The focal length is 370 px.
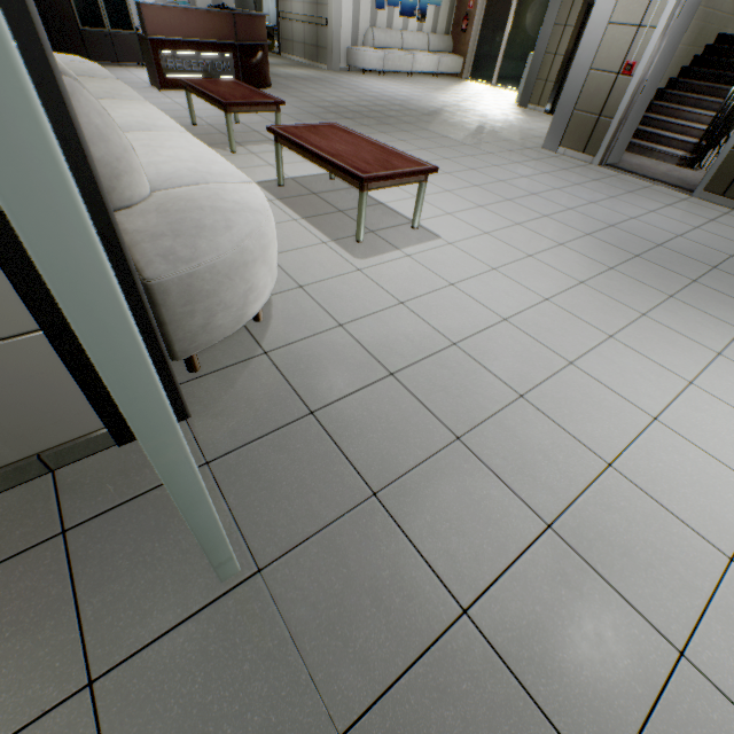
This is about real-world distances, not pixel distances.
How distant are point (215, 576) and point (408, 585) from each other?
658mm

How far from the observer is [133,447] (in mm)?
1547

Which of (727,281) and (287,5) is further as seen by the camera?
(287,5)

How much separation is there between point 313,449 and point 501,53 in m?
15.8

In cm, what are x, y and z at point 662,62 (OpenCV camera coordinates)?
(412, -425, 512)

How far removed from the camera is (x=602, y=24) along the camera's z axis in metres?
5.14

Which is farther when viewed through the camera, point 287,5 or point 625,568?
point 287,5

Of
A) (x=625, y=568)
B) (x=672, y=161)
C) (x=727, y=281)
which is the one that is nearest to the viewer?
(x=625, y=568)

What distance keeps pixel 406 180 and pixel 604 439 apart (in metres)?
2.39

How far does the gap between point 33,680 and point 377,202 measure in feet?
13.0

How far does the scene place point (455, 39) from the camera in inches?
517

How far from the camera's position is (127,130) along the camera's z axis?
2.72 meters

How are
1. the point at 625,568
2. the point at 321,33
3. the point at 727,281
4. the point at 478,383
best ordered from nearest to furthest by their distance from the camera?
the point at 625,568 < the point at 478,383 < the point at 727,281 < the point at 321,33

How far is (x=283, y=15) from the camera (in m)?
12.4

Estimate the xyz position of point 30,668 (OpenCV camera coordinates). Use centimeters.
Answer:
(-94, 84, 103)

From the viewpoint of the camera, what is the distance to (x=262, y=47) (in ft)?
24.9

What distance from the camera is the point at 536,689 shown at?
110cm

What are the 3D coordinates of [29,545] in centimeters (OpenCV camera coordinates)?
(-115, 61, 125)

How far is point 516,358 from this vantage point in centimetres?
220

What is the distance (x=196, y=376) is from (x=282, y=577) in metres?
1.08

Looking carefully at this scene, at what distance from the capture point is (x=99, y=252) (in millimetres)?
449

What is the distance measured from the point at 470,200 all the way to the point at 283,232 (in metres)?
2.26
